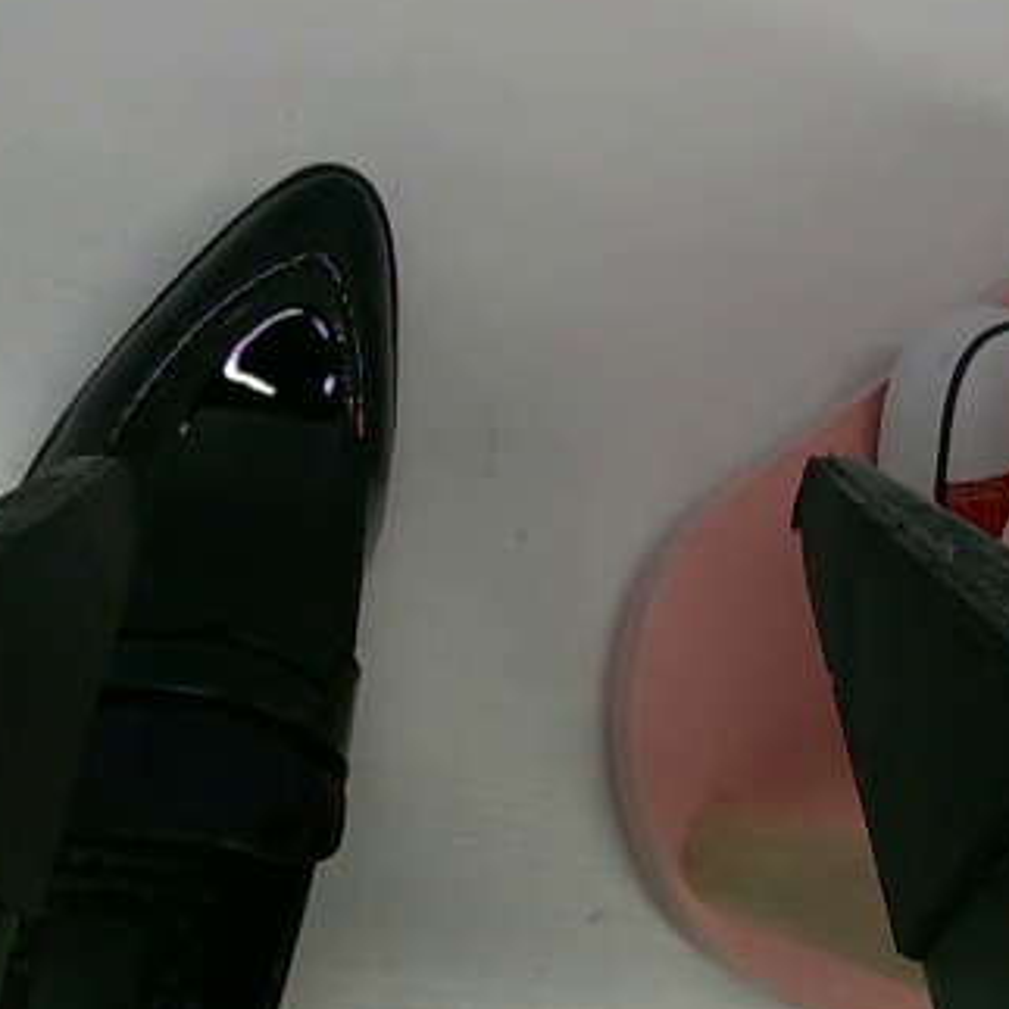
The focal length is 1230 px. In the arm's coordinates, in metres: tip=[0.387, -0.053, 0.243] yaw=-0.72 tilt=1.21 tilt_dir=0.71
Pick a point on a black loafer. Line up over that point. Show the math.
Black loafer: pixel (242, 404)
Going straight down, the gripper lands at: (267, 594)
Offset right in the picture ≈ -0.008 m
Offset up in the picture ≈ 0.047 m
Picture right, in the arm's axes = (cos(yaw), sin(yaw)) = (cos(-0.72), sin(-0.72)) = (0.752, -0.659)
Picture up, in the arm's axes = (-sin(yaw), cos(yaw)) = (0.659, 0.752)
Move = offset right × picture right + offset up × picture up = -0.008 × (0.752, -0.659) + 0.047 × (0.659, 0.752) = (0.025, 0.041) m
New position = tip + move = (0.387, -0.053) + (0.025, 0.041) = (0.412, -0.012) m
Length of the move = √(0.025² + 0.041²) = 0.048 m
Lined up before the move (within 0.02 m)? 0.048 ≥ 0.02, so no
